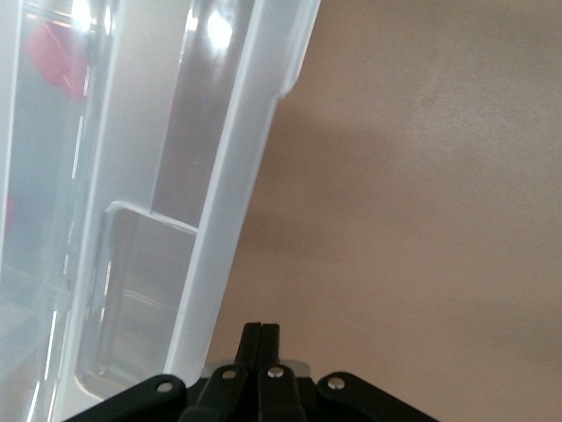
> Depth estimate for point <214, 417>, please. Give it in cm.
9.0 centimetres
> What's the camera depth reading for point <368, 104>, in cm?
27.6 centimetres
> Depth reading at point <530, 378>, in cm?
28.9 centimetres
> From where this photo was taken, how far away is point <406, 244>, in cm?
29.1 centimetres
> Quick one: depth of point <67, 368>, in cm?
30.1 centimetres
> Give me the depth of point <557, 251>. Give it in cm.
26.6 centimetres
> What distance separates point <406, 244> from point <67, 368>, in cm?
29.4 centimetres
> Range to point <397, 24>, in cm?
25.9 centimetres
